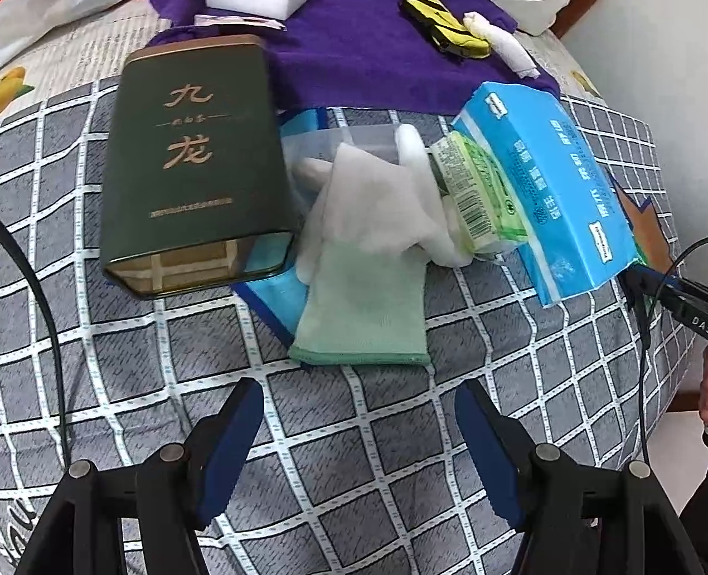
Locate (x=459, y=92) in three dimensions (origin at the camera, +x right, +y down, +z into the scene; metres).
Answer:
(0.077, -0.145, 0.215)

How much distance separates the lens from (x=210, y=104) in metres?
0.120

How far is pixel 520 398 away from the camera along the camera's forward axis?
0.197 meters

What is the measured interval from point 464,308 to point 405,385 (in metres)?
0.059

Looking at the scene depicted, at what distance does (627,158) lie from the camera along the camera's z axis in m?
0.332

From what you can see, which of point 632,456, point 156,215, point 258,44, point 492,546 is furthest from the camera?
point 632,456

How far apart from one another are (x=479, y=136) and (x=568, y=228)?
0.091m

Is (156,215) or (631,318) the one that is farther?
(631,318)

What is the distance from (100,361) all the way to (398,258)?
15.7 cm

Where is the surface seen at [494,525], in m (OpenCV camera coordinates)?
(0.089, 0.151, 0.166)

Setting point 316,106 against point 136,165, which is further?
point 316,106

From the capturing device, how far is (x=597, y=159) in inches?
12.01

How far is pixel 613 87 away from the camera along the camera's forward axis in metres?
0.453

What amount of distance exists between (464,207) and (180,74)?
16.4 centimetres

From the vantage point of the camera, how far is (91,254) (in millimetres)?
138

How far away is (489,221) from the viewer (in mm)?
173

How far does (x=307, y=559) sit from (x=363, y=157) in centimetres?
20.0

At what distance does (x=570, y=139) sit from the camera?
0.639 ft

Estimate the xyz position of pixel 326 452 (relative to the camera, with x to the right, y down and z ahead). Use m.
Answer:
(-0.014, 0.081, 0.155)

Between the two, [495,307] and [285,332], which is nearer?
[285,332]

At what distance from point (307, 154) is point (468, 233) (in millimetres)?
104

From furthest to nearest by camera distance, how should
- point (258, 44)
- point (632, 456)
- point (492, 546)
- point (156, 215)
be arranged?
point (632, 456)
point (492, 546)
point (258, 44)
point (156, 215)

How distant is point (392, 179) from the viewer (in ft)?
0.510
